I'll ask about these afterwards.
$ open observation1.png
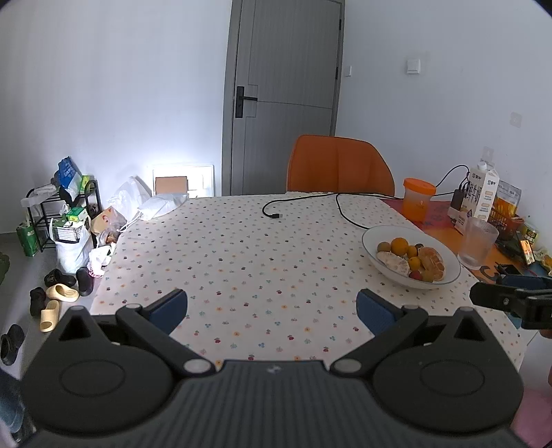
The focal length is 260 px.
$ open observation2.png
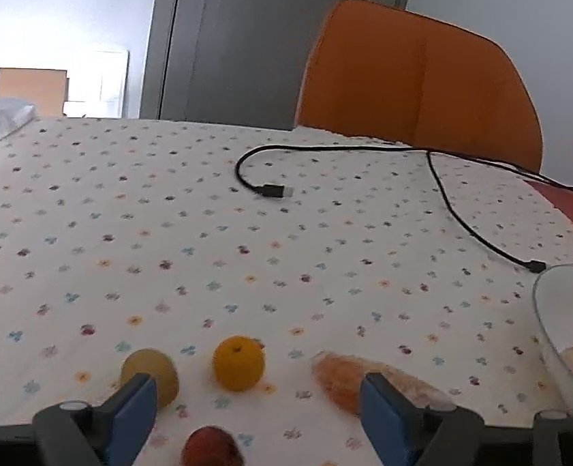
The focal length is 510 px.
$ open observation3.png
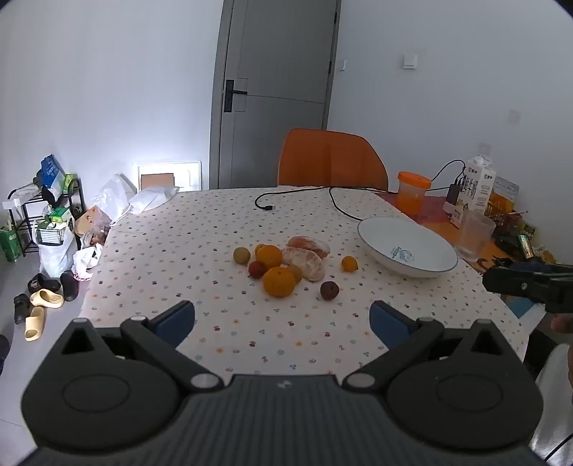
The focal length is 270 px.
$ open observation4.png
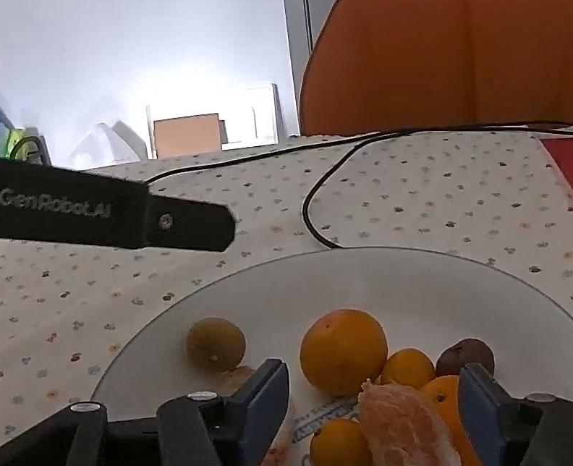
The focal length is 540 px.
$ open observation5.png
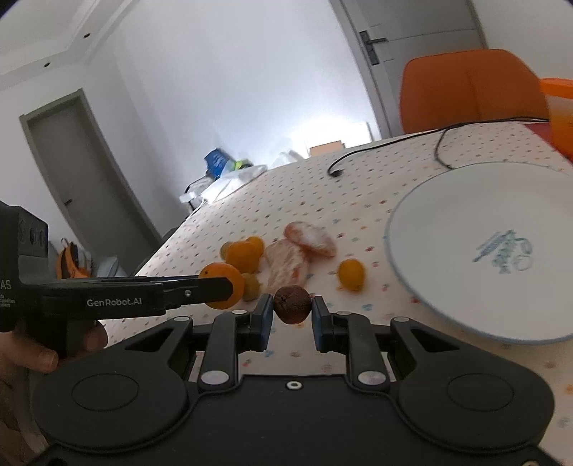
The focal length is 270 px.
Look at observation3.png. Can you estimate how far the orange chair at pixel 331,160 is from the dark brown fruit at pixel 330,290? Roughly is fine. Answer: roughly 0.79 m
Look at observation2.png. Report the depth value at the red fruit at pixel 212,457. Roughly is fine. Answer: Close to 0.17 m.
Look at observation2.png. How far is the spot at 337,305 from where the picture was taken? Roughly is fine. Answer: The camera is 0.30 m from the spot at 337,305.
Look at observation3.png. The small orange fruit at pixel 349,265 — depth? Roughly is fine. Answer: I'd estimate 0.41 m.
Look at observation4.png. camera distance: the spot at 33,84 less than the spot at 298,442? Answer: No
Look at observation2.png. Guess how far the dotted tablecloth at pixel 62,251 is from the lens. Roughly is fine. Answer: It's about 0.29 m away.
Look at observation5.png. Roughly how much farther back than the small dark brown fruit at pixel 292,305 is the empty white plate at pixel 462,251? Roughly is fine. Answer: Close to 0.06 m.
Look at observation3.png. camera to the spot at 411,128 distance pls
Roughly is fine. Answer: It's about 1.16 m away.
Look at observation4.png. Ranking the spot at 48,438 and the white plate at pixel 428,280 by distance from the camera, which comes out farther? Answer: The farther one is the white plate at pixel 428,280.
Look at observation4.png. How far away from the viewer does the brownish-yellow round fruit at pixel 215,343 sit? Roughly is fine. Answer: The camera is 0.24 m from the brownish-yellow round fruit at pixel 215,343.
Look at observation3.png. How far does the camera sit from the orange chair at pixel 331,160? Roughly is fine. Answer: That's 1.02 m.
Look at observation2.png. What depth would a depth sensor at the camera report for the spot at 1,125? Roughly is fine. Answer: 0.38 m, roughly.
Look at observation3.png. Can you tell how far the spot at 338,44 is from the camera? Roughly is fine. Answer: 1.58 m, roughly.
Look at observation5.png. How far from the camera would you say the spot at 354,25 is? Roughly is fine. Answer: 1.20 m from the camera.
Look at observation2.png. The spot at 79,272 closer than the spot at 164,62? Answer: Yes
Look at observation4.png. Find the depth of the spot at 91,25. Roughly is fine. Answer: 1.70 m, roughly.
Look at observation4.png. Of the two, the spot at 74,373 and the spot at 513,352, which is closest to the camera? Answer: That would be the spot at 513,352.
